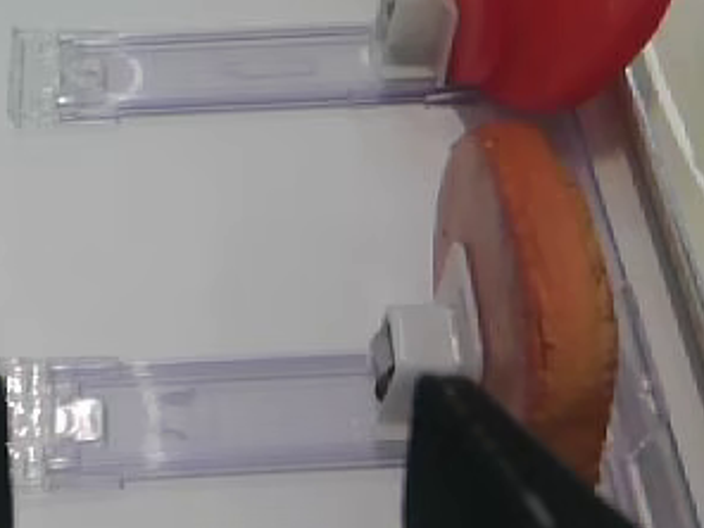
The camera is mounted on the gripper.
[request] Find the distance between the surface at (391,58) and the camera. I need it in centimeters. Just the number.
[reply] 39.1
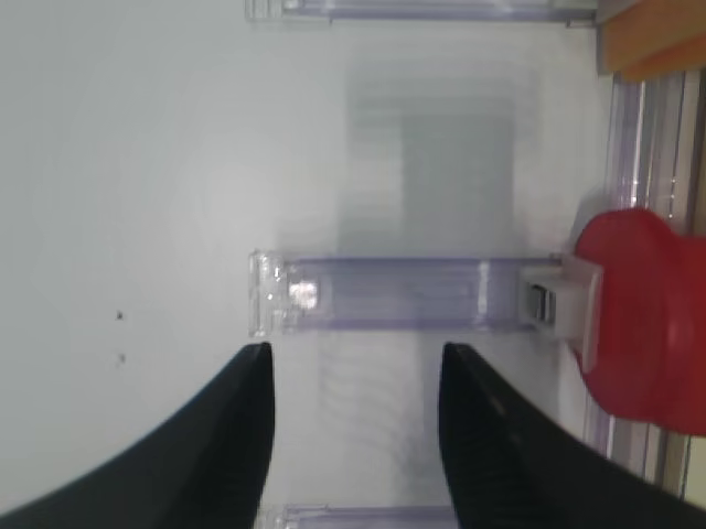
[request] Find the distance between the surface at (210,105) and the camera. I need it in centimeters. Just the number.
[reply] 24.7
